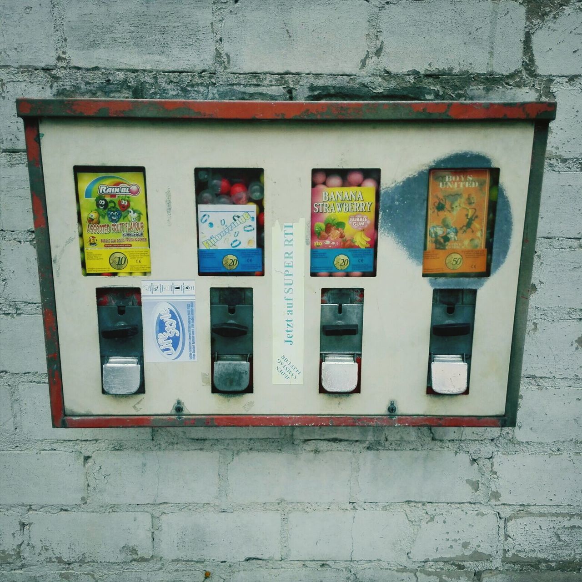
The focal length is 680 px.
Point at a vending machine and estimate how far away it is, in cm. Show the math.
Location: (286, 261)
Opposite edges: (41, 261), (530, 257)
Size in the image = sqrt((530 - 41)^2 + (261 - 257)^2) = 489 px
Physical size: about 68.9 cm
Distance = focal length * physical size / size in the image = 680 * 68.9 / 489 = 95.8 cm
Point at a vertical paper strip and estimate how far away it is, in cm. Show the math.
Location: (288, 302)
Opposite edges: (287, 383), (288, 223)
Size in the image = sqrt((288 - 287)^2 + (383 - 223)^2) = 160 px
Physical size: about 22.9 cm
Distance = focal length * physical size / size in the image = 680 * 22.9 / 160 = 97.3 cm
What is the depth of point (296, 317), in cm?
97.0
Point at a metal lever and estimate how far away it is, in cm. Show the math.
Location: (120, 332)
Opposite edges: (101, 333), (138, 329)
Size in the image = sqrt((138 - 101)^2 + (333 - 329)^2) = 37 px
Physical size: about 5.3 cm
Distance = focal length * physical size / size in the image = 680 * 5.3 / 37 = 97.4 cm
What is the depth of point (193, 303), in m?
0.963
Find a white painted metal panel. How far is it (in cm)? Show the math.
Location: (281, 203)
Opposite edges: (51, 241), (515, 279)
Size in the image = sqrt((515 - 51)^2 + (279 - 241)^2) = 466 px
Physical size: about 65.6 cm
Distance = focal length * physical size / size in the image = 680 * 65.6 / 466 = 95.7 cm
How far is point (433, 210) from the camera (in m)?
0.948
